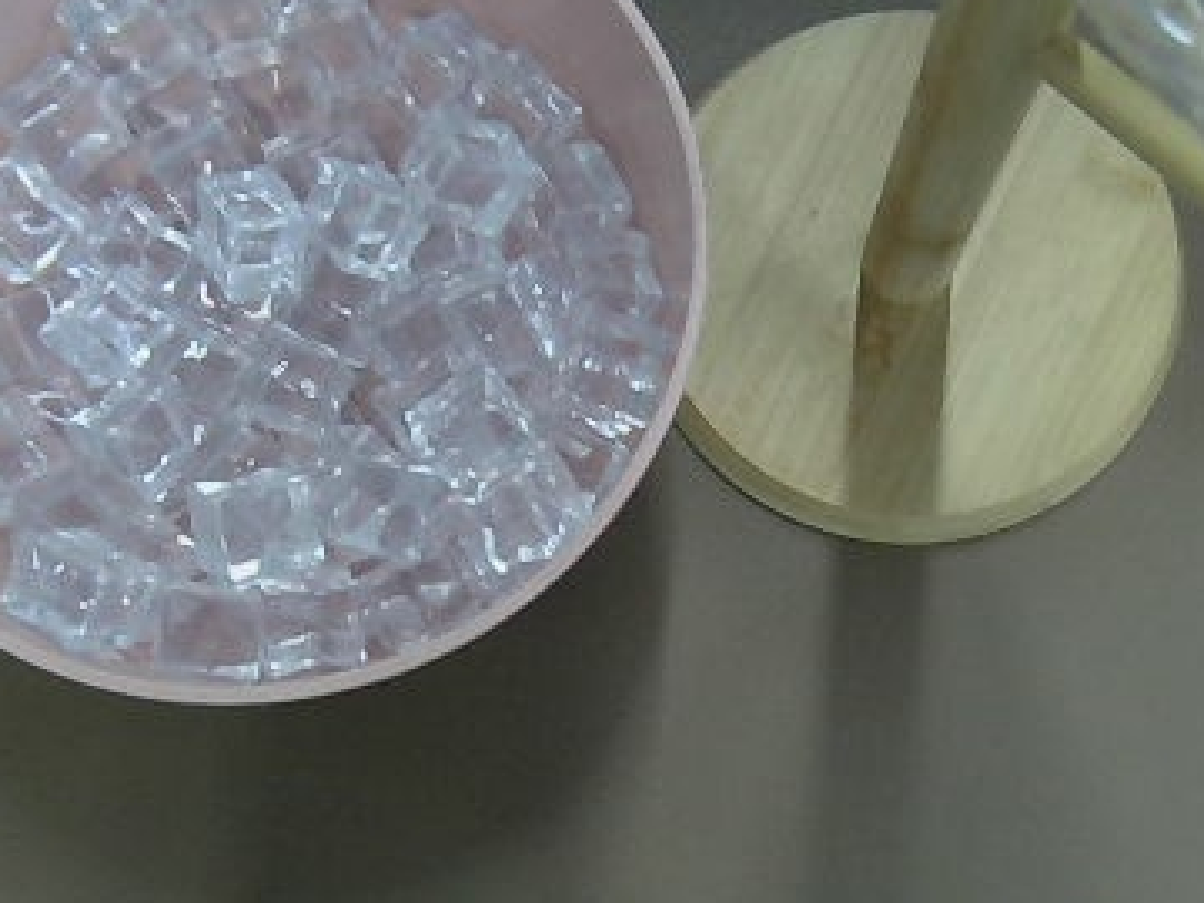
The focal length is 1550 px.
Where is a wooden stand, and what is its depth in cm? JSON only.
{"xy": [938, 339], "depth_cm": 41.7}
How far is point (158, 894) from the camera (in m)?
0.41
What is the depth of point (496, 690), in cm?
41.6
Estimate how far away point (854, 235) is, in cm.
42.2
